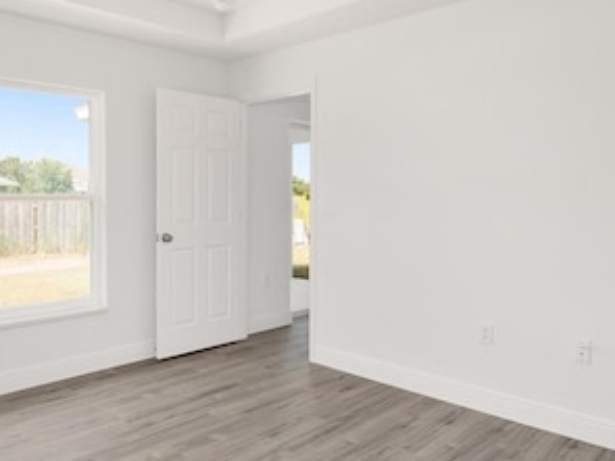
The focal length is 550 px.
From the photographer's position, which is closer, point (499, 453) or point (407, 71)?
point (499, 453)

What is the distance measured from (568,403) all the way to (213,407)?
2.07m

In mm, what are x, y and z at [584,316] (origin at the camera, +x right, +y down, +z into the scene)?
(1520, 464, 3259)

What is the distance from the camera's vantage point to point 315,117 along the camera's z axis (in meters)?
4.44

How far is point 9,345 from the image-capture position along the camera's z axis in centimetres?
364

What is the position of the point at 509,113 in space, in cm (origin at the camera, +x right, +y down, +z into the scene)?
(122, -72, 347)

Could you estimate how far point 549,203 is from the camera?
132 inches

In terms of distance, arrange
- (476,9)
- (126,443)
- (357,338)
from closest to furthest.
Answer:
(126,443) → (476,9) → (357,338)

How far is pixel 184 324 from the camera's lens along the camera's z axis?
4596 millimetres

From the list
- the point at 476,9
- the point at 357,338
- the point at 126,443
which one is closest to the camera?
the point at 126,443

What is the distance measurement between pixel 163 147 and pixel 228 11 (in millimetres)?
1204

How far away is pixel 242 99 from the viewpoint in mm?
5032

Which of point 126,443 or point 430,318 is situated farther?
point 430,318

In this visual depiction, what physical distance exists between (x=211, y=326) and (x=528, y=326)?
255 cm

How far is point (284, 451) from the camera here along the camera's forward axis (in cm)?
297

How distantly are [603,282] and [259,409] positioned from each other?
6.89ft

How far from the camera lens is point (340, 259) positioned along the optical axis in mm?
4379

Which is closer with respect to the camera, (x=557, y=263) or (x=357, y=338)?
(x=557, y=263)

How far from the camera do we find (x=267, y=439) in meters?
3.10

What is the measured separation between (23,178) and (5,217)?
0.32 metres

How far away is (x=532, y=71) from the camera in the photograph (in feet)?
11.0

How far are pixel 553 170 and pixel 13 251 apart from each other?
3567 millimetres

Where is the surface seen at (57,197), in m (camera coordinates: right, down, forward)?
(-1.88, -0.25, 3.98)
